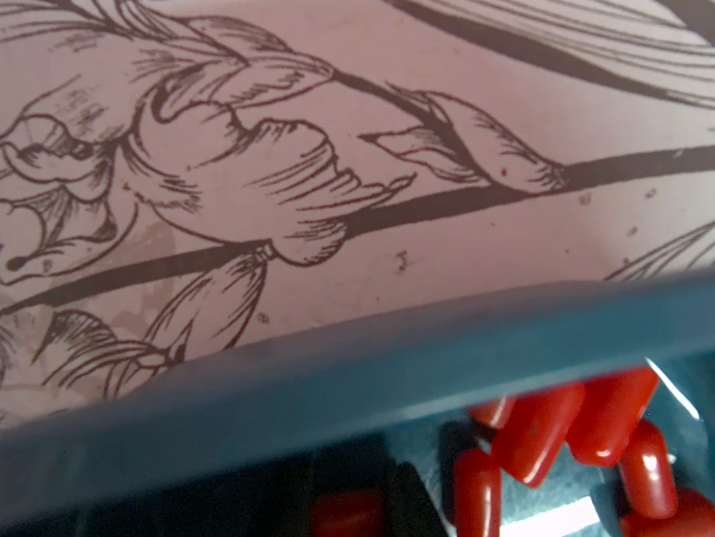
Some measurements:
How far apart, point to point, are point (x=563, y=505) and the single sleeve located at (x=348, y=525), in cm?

4.7

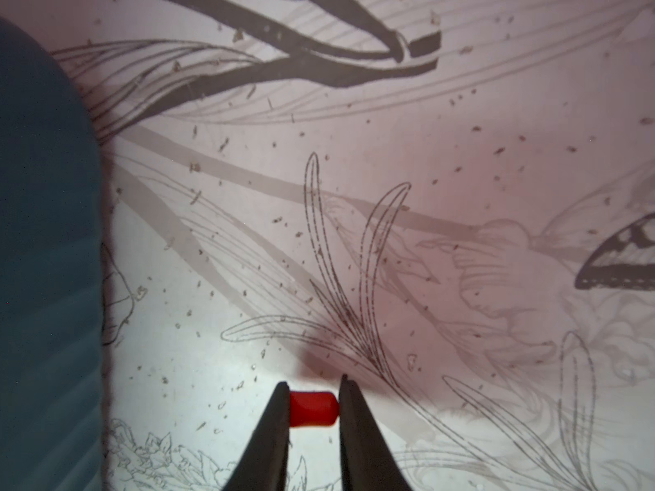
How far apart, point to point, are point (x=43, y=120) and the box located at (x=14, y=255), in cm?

3.2

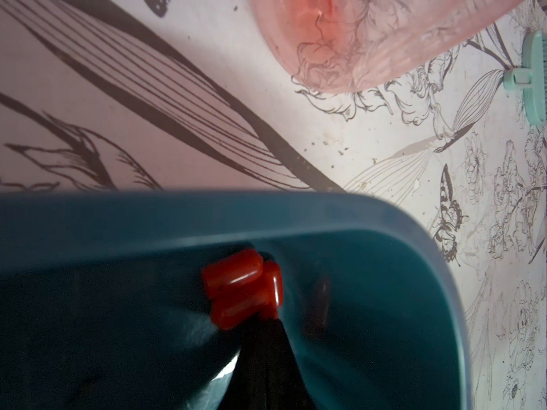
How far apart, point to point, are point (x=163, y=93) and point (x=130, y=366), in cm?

8.4

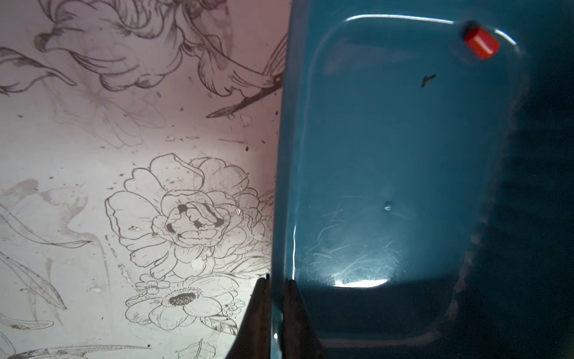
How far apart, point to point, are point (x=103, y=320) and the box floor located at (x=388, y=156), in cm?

26.5

